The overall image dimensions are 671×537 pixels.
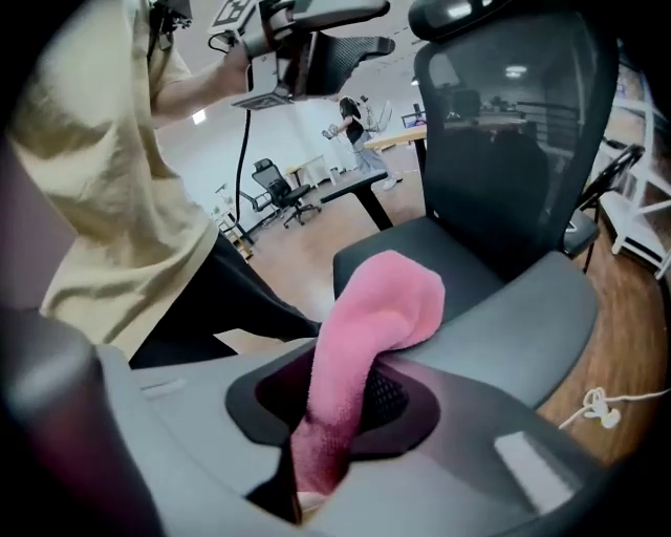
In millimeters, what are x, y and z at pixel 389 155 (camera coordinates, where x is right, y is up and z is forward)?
(1467, 3041, 3796)

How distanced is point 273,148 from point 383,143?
363.9 centimetres

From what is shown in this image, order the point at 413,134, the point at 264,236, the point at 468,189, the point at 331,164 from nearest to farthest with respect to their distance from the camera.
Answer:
the point at 468,189
the point at 413,134
the point at 264,236
the point at 331,164

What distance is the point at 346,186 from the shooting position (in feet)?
1.658

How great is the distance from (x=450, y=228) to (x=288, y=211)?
337.8 centimetres

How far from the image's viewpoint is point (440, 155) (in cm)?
36.3

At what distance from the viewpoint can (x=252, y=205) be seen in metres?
3.127

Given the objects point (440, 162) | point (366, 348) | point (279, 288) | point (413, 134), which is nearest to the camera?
point (366, 348)

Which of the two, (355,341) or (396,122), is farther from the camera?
(396,122)

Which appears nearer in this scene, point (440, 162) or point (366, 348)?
point (366, 348)

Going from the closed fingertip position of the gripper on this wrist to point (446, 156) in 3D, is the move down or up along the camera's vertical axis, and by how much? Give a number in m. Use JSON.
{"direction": "up", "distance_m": 0.357}

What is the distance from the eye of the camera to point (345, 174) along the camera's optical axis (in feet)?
12.209

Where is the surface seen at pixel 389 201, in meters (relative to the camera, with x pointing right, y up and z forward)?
(0.610, 0.727, 1.717)

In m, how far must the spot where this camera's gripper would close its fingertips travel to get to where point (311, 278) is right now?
1.207

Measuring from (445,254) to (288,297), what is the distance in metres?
1.144

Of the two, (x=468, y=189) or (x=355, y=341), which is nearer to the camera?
(x=355, y=341)

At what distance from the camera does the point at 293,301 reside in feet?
3.891

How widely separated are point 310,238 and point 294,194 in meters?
0.867

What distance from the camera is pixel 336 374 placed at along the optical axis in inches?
2.69

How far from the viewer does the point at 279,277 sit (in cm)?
152.0

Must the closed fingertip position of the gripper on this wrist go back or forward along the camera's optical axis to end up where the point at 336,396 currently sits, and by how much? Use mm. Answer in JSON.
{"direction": "back", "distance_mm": 39}

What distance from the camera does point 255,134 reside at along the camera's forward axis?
8.815 ft

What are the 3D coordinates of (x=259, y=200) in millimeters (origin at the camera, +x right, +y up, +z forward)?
(-1664, 1365, 3063)

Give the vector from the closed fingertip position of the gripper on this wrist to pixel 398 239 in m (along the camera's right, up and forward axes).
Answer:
(0.216, 0.136, 0.403)

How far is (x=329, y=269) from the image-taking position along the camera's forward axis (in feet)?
4.236

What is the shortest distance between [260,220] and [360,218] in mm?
2854

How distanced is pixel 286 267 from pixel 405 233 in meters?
1.323
